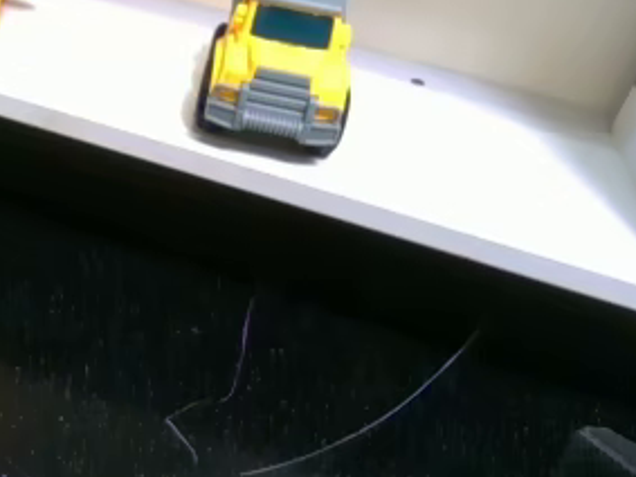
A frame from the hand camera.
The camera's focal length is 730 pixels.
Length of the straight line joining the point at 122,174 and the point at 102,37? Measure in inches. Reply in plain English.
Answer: My estimate is 3.7 in.
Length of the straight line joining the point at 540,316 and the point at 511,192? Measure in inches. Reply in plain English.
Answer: My estimate is 4.5 in.
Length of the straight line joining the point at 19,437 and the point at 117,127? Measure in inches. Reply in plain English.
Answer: My estimate is 5.3 in.
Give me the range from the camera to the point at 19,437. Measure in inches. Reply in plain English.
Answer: 10.5 in, roughly.
